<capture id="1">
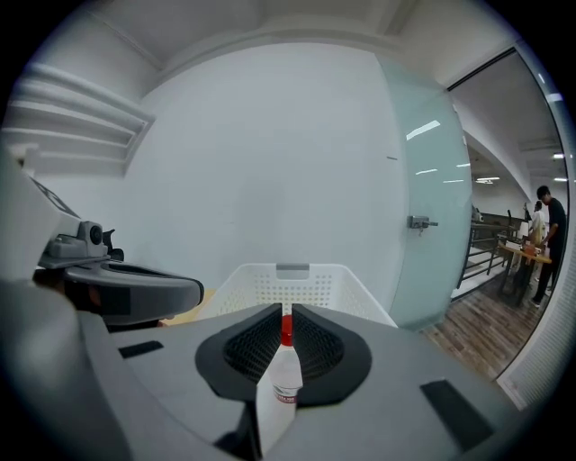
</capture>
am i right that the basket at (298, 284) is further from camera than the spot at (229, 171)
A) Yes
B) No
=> B
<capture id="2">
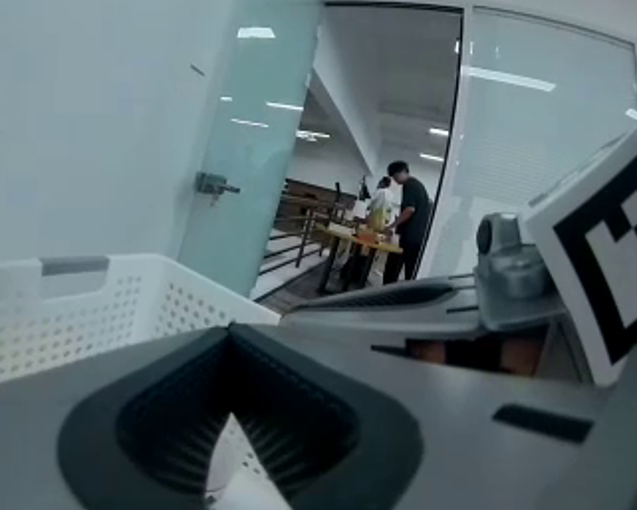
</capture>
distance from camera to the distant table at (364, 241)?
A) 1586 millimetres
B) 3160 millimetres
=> B
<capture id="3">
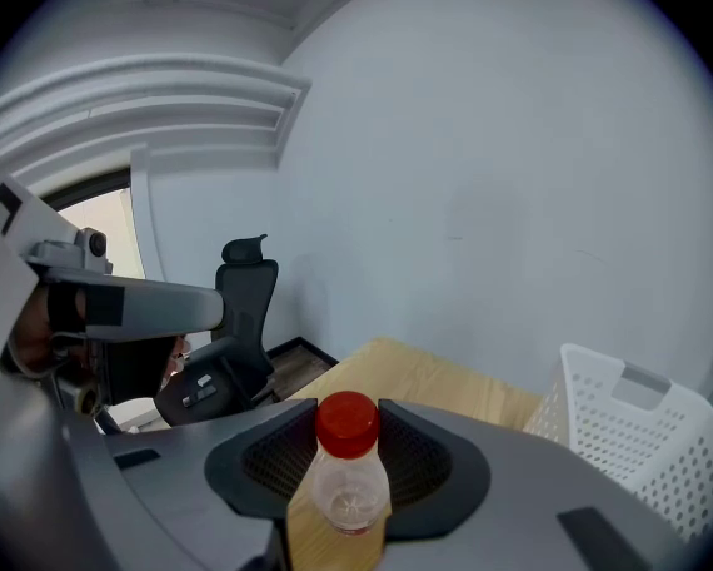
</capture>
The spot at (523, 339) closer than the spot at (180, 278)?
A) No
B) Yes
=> B
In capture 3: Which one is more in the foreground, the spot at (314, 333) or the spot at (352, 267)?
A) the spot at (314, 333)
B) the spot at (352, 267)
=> B
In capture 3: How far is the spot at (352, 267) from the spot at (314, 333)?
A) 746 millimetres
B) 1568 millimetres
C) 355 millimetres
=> A
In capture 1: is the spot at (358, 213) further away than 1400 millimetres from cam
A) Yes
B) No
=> B
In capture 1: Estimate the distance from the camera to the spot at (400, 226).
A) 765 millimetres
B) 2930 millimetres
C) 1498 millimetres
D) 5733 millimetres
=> A
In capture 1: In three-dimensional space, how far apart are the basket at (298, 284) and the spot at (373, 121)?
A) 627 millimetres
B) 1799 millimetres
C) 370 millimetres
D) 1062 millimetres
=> D
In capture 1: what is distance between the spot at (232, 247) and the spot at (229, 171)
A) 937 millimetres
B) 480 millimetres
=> B
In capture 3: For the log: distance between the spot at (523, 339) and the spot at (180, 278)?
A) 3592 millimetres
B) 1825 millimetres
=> B
